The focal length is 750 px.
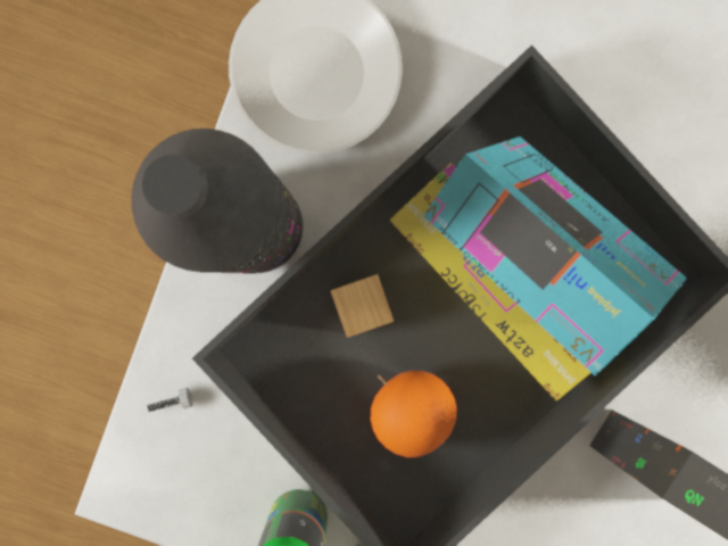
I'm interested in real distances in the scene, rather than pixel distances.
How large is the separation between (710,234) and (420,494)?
0.358 meters

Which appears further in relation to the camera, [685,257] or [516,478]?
[685,257]

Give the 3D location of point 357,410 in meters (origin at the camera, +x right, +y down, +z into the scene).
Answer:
(-0.006, 0.125, 0.683)

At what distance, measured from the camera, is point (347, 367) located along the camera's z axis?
683 millimetres

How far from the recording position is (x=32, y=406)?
5.206 feet

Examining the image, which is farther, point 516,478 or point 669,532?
point 669,532

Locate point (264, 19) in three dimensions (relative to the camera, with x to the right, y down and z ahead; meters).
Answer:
(-0.089, -0.227, 0.671)

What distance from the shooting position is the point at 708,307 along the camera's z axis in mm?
615

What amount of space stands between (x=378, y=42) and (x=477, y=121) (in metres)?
0.114

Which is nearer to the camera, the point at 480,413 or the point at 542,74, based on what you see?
the point at 542,74

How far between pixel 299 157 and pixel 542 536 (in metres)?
0.413

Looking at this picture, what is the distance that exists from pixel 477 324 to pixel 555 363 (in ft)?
0.317

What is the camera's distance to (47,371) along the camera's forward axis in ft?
5.208

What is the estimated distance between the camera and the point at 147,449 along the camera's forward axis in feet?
2.244

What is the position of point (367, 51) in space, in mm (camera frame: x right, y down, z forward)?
(4, -201, 680)

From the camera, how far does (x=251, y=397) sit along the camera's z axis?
64.9 cm

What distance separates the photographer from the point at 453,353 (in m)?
0.684

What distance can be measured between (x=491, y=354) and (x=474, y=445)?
0.085 metres

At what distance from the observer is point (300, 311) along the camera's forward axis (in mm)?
683

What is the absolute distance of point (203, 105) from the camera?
62.73 inches

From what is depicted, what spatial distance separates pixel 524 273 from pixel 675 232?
19.8cm
